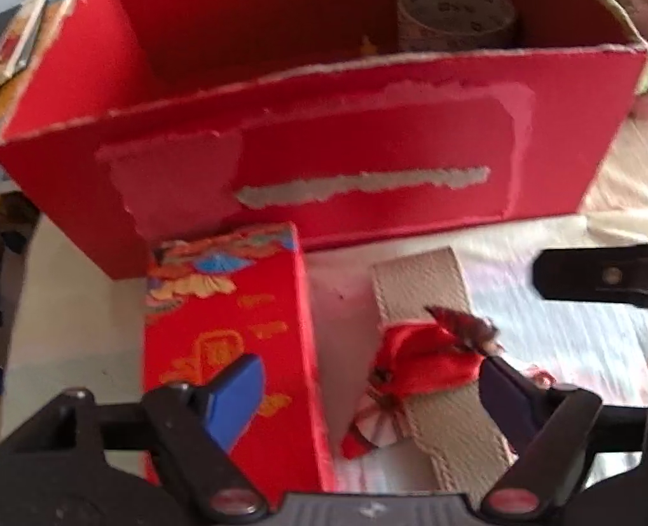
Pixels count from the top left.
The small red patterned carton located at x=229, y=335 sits 0.20 m from the camera.
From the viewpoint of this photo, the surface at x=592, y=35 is 0.19 m away.
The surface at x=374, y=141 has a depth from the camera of 0.19 m.
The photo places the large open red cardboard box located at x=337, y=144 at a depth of 0.19 m.
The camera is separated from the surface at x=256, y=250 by 0.22 m.
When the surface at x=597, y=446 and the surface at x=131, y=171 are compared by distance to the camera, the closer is the surface at x=597, y=446.
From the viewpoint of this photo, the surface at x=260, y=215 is 0.23 m away.
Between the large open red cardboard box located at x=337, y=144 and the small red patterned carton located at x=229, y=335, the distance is 0.09 m.
